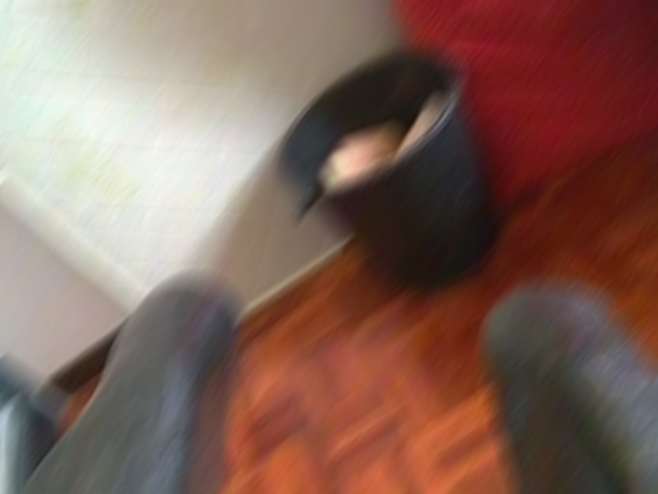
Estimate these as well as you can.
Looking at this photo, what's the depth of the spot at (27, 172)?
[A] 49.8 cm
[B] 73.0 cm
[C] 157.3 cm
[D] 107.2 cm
[D] 107.2 cm
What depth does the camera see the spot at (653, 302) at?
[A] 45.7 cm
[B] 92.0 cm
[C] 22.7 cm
[B] 92.0 cm
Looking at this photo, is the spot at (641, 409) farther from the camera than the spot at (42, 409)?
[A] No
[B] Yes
[A] No
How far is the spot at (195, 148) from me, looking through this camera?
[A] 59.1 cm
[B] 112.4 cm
[B] 112.4 cm
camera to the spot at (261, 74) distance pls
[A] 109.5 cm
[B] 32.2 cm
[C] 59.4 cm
[A] 109.5 cm
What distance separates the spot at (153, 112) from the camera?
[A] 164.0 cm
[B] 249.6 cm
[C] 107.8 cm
[C] 107.8 cm
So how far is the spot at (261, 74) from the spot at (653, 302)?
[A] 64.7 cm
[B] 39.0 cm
[A] 64.7 cm
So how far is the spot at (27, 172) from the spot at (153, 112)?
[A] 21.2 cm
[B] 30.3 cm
[A] 21.2 cm
